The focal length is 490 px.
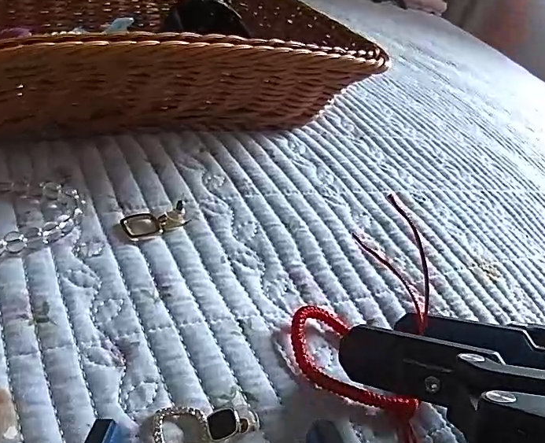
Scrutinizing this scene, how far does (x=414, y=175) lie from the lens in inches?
12.19

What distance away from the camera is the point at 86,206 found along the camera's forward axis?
0.192 m

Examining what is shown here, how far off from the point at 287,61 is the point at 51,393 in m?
0.182

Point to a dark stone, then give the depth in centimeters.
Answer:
(222, 425), 12.8 centimeters

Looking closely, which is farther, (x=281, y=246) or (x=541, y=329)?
(x=281, y=246)

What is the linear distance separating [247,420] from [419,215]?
170 mm

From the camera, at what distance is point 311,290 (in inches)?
7.50

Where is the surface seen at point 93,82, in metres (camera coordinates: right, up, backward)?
(-0.077, 0.064, -0.200)

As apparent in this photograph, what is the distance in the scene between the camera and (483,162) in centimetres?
37.6

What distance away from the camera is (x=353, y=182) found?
0.888 feet

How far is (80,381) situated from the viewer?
127 mm

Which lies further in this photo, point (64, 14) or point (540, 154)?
point (540, 154)

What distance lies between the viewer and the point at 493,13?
6.231ft

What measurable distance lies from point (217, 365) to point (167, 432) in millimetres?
29

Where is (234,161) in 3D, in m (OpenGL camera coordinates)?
(-0.019, 0.031, -0.249)

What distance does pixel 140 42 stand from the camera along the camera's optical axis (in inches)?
7.37

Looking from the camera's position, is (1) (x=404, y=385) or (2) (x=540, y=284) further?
(2) (x=540, y=284)

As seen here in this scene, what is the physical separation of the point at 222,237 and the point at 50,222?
0.071m
